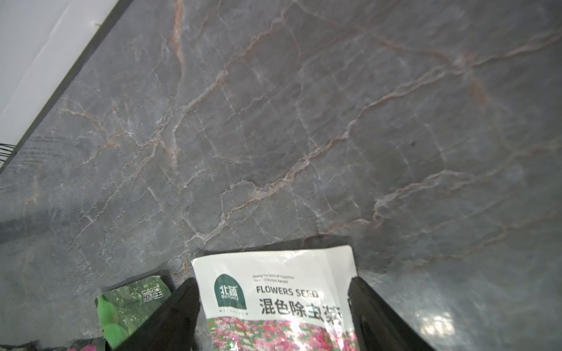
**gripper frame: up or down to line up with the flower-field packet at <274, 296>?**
down

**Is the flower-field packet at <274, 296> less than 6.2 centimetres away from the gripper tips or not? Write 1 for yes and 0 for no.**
1

